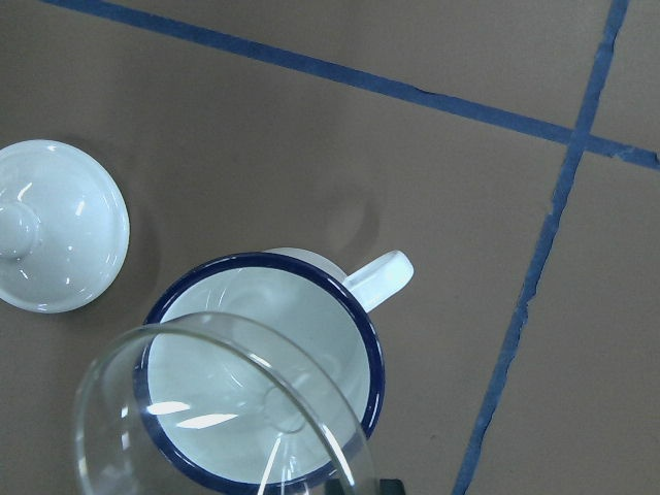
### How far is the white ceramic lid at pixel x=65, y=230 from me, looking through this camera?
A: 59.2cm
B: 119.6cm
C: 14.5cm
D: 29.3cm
D

